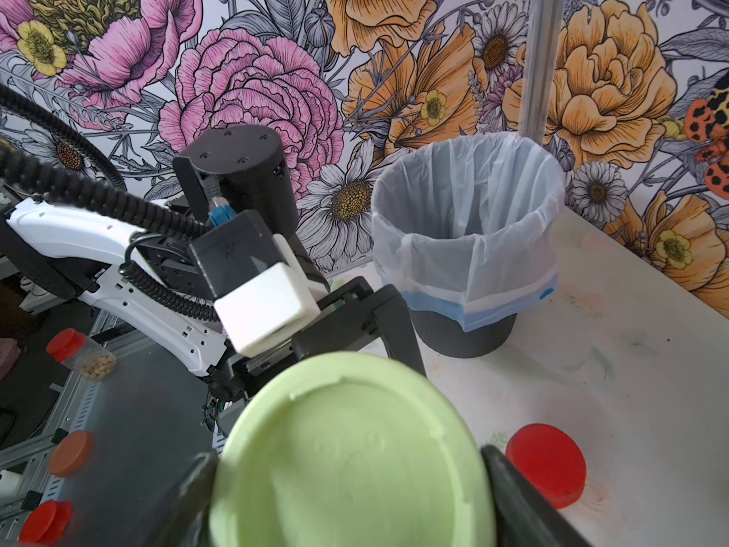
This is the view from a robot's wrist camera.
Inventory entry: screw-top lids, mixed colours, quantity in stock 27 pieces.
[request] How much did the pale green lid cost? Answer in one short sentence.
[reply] I can't tell the price of the lid from the photo.
[request] Is the loose red lid at (546, 463) or is the pale green lid at (350, 454) the farther one from the camera?
[reply] Ranking the loose red lid at (546, 463) and the pale green lid at (350, 454) by depth, the farther comes out as the loose red lid.
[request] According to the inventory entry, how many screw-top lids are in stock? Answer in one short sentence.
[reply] There are 27 pieces in stock.
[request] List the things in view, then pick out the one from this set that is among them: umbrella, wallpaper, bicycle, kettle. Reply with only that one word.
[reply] Wallpaper
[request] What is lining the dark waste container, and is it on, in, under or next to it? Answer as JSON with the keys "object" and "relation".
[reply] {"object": "translucent plastic bag", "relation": "in"}
